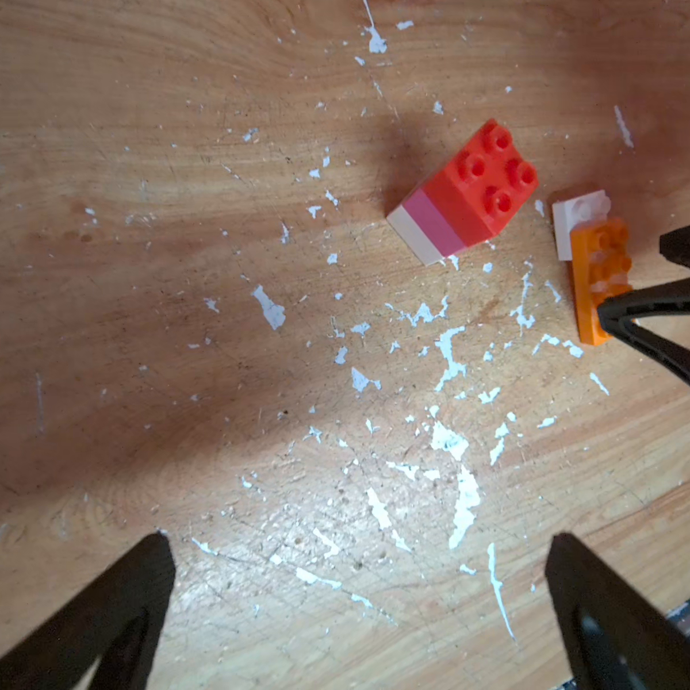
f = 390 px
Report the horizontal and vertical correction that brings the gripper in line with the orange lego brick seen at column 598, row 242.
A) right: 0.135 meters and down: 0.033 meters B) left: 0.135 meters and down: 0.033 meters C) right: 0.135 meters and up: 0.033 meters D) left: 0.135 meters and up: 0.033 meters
C) right: 0.135 meters and up: 0.033 meters
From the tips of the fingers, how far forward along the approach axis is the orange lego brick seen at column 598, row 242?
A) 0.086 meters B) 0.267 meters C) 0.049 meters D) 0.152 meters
D) 0.152 meters
